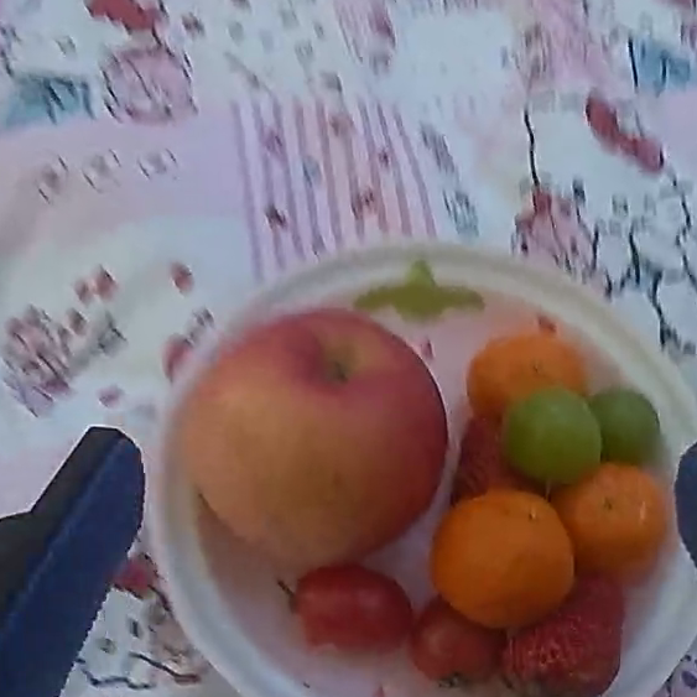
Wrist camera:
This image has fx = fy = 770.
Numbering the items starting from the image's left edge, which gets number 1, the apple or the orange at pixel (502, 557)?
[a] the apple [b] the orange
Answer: a
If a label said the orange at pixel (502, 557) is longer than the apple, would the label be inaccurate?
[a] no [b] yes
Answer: b
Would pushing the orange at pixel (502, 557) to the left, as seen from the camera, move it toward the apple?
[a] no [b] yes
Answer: b
